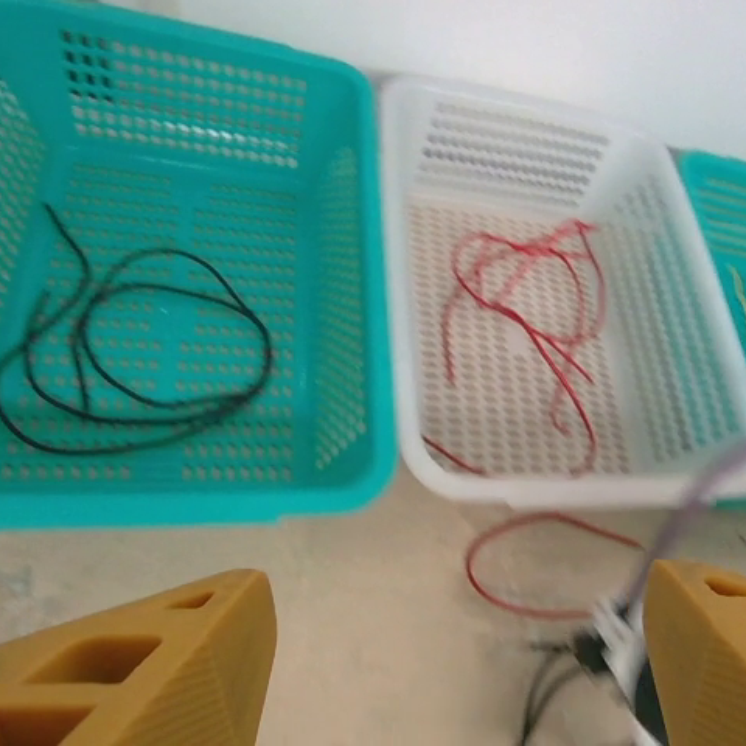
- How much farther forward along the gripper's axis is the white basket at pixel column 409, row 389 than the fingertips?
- 244 mm from the fingertips.
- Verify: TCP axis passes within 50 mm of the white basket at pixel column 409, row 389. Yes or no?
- No.
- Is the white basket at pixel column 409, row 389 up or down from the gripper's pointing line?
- You'd move down.
